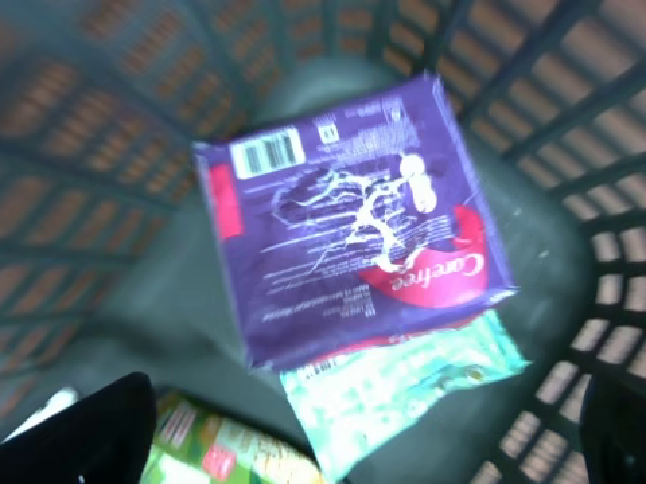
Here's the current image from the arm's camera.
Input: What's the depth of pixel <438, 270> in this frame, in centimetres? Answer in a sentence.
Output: The range from the camera to pixel <438, 270> is 20.7 cm.
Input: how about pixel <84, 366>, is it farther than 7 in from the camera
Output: Yes.
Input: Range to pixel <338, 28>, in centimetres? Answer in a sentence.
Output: Pixel <338, 28> sits 23.9 cm from the camera.
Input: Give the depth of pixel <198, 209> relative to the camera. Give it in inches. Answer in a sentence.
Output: Along the camera's viewing axis, pixel <198, 209> is 10.4 in out.
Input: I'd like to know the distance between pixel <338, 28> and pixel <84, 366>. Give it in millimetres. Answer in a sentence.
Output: distance from pixel <338, 28> to pixel <84, 366> is roughly 243 mm
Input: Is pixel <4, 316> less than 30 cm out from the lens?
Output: Yes.
